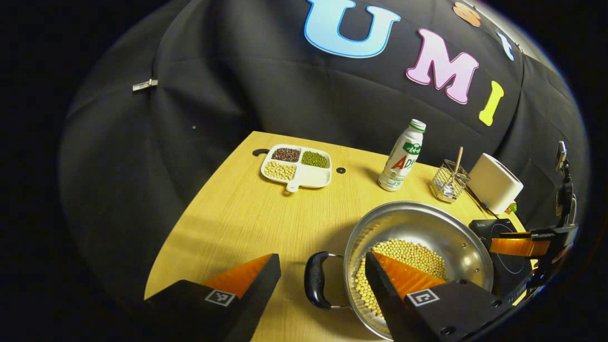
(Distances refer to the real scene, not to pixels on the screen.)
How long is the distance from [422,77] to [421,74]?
0.013 metres

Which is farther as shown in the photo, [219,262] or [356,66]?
[356,66]

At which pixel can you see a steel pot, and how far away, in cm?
[410,221], 25.9 cm

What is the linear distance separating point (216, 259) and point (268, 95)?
1.684 feet

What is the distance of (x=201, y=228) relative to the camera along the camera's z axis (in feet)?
0.792

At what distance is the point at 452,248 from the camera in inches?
8.55

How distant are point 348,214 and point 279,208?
0.434ft

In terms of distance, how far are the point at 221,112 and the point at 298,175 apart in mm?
379

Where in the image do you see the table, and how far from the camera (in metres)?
(243,216), 0.283 metres

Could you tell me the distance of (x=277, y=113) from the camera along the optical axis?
0.553m

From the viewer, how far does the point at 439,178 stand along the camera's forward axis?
43.1cm

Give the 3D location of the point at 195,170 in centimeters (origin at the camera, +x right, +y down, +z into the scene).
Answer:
(-41.6, -0.4, 59.4)

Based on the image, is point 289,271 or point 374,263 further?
point 289,271

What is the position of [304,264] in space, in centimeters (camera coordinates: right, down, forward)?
(-0.3, 15.2, 22.4)

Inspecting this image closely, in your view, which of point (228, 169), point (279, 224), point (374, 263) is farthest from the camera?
point (228, 169)

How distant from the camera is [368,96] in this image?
53.4 centimetres

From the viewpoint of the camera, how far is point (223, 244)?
0.228 meters

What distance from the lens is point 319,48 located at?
424mm

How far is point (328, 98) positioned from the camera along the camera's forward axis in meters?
0.536
